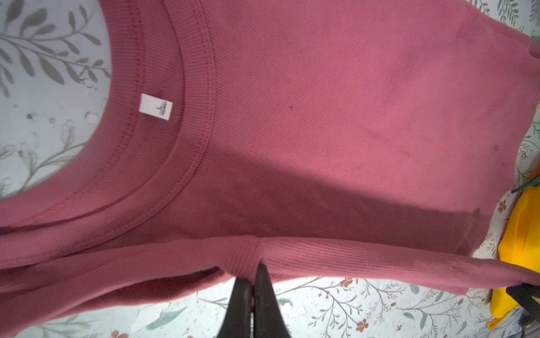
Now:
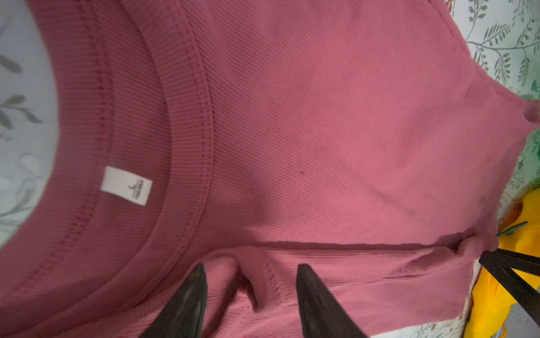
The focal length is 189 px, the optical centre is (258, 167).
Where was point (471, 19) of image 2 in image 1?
out of view
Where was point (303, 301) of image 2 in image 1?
on the gripper
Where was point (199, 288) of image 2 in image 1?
on the gripper
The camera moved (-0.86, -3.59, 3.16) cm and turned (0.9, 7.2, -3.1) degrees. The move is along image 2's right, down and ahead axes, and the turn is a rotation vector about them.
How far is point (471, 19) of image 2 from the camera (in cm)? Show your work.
In image 1: out of view, so can't triangulate
Depth by eye ≈ 13.9 cm
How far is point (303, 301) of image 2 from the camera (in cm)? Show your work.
In image 1: it moves with the camera, so can't triangulate
Depth by eye ≈ 8.5 cm
